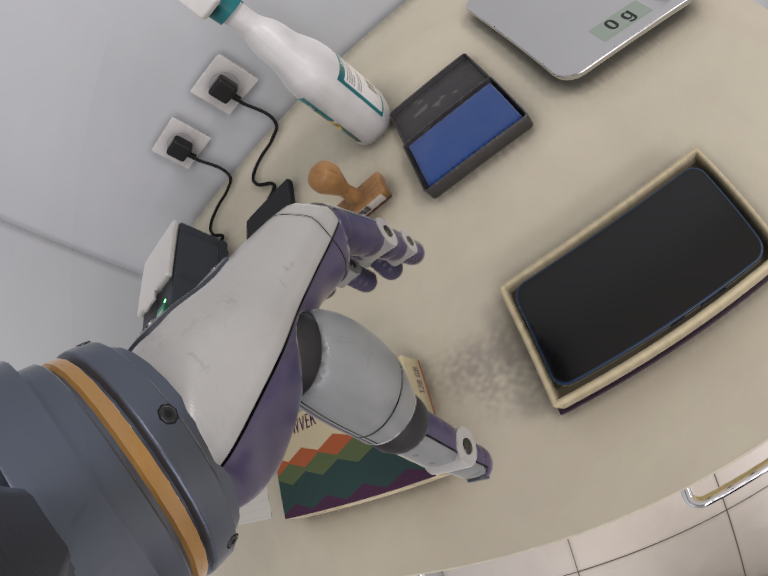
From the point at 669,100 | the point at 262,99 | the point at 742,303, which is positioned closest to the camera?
the point at 742,303

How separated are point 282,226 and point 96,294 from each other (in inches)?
33.72

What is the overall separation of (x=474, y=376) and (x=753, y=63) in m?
0.327

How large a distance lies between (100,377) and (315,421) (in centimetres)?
27.7

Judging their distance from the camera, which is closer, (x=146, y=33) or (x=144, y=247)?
(x=146, y=33)

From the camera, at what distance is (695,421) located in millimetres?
162

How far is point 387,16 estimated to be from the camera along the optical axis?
527mm

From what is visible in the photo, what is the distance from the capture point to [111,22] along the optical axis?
1.326ft

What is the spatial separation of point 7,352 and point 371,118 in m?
0.755

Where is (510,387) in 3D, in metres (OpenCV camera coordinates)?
(0.082, 0.065, 0.245)

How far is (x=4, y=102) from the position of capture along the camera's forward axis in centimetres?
41.0

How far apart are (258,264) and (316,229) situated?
0.028 meters

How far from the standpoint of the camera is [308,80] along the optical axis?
1.131ft

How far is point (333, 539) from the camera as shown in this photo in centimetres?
29.3

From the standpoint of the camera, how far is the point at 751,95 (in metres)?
0.171

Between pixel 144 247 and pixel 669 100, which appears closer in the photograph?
pixel 669 100

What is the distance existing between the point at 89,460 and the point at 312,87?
378mm

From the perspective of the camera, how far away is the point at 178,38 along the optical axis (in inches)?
18.47

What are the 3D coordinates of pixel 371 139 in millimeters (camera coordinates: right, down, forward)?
(-14, -164, 418)

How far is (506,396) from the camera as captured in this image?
244 mm

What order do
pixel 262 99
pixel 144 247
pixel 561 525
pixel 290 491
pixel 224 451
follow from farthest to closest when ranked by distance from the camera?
pixel 144 247
pixel 262 99
pixel 290 491
pixel 561 525
pixel 224 451

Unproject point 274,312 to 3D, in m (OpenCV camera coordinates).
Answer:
(-0.026, 0.006, 0.091)

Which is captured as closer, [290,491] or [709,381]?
[709,381]
